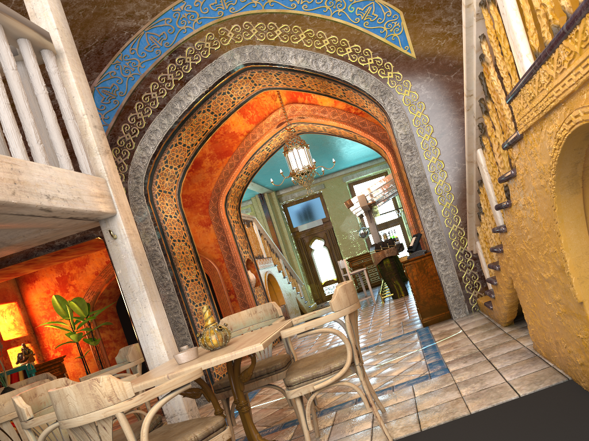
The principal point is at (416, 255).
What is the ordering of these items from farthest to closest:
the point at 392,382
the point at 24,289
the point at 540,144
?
the point at 24,289 → the point at 392,382 → the point at 540,144

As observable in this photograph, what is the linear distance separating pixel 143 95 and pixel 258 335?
506 cm

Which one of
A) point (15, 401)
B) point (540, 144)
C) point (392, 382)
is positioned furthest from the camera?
point (392, 382)

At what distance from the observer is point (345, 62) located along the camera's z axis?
6.90 meters

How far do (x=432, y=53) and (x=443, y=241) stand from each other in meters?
2.72

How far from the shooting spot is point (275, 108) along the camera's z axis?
9.92 metres

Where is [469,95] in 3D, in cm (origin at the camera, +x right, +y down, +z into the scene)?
(44, -129, 394)

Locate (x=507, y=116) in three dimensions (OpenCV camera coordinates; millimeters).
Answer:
(646, -974, 3419)

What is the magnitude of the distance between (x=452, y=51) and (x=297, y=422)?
5382 millimetres

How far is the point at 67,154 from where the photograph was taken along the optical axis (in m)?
4.36

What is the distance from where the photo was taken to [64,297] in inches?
394

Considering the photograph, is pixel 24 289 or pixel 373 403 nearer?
pixel 373 403

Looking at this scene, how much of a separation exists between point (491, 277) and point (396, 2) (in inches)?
170

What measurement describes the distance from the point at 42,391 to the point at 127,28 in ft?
18.2

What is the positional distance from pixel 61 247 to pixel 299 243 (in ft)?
36.7

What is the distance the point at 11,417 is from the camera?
3.93 metres

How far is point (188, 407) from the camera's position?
498 cm

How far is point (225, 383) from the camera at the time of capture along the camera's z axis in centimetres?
417

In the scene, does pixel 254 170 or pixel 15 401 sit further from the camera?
pixel 254 170

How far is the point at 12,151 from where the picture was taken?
377 centimetres

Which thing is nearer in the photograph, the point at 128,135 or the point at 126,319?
the point at 128,135

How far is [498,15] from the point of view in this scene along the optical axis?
9.94 feet

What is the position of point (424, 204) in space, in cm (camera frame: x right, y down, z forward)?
(15, -74, 701)
